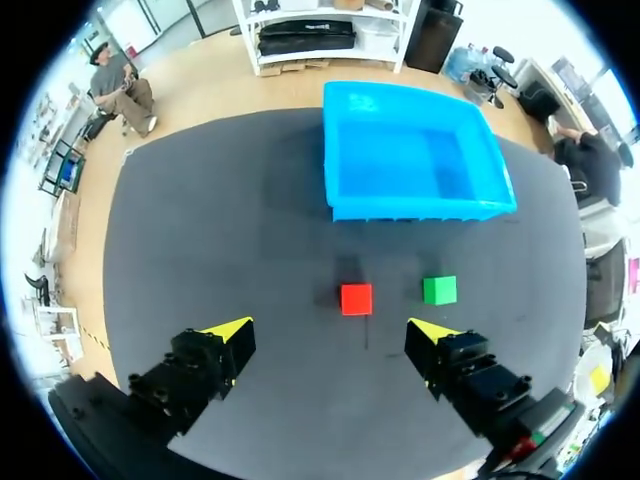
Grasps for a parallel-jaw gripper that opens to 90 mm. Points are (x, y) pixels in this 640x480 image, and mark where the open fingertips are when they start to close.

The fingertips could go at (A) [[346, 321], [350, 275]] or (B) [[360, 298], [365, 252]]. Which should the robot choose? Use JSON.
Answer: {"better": "A", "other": "finger_hits_object"}

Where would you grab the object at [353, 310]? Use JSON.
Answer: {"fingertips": [[330, 299], [376, 297]]}

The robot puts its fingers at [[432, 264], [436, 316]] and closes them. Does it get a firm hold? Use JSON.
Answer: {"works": true}

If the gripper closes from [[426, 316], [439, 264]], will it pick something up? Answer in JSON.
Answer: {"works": true}

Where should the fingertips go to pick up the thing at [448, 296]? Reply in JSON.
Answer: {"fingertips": [[435, 266], [436, 313]]}

